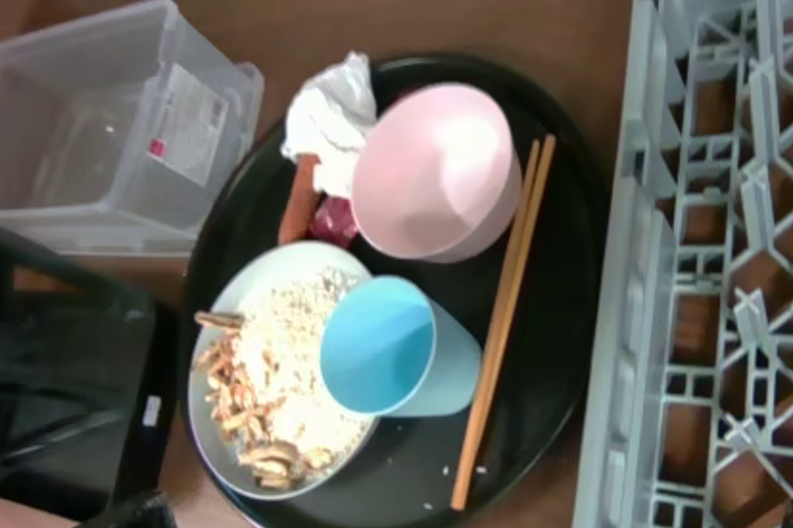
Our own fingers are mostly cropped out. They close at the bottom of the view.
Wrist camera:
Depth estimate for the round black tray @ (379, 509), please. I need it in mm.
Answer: 406 millimetres
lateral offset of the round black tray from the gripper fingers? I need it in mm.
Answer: Left by 60 millimetres
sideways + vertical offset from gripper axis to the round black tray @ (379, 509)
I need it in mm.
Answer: Left by 60 millimetres, down by 224 millimetres
